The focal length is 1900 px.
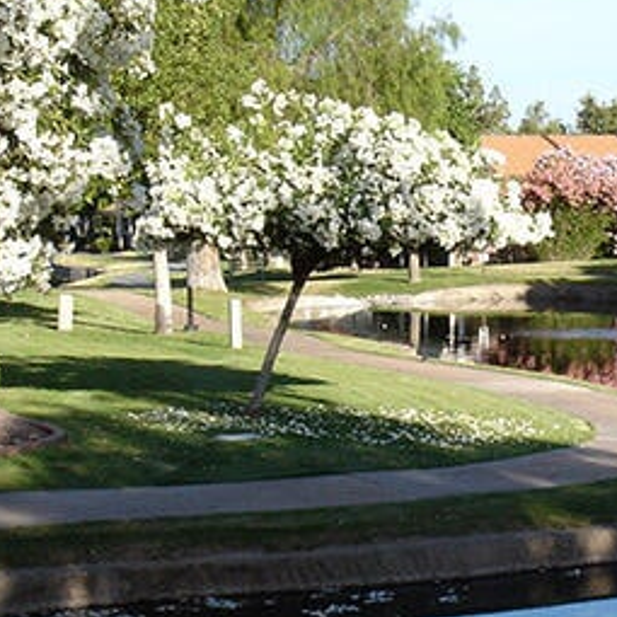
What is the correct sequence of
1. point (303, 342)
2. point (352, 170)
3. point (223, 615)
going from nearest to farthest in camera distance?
point (223, 615), point (352, 170), point (303, 342)

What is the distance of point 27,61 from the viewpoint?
11199 mm

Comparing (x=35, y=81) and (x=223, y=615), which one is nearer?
(x=35, y=81)

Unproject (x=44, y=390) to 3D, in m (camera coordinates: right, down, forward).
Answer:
(-3.79, 1.19, 27.82)

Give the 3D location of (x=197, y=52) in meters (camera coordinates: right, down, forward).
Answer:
(-2.03, -4.71, 35.49)

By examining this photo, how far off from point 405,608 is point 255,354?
64.1 ft

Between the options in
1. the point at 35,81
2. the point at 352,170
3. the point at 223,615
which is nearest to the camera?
the point at 35,81

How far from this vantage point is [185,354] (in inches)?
1373

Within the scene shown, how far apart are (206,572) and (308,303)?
1618 inches

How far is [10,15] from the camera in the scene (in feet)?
35.3

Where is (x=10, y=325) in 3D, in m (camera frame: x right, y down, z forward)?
(-6.04, 0.36, 39.42)

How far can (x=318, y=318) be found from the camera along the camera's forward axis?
55.3 meters

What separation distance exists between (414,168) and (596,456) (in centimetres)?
418

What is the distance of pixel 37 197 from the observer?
41.1 feet

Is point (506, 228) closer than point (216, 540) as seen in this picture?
No

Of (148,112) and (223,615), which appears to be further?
(148,112)

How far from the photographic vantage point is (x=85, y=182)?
41.8ft

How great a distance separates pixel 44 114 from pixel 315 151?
1120 cm

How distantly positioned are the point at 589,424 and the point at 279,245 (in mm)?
5591

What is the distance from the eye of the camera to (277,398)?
90.3 feet

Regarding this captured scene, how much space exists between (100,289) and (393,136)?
115ft

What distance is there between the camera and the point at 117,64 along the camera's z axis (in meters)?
13.5

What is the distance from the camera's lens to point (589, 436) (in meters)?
25.1
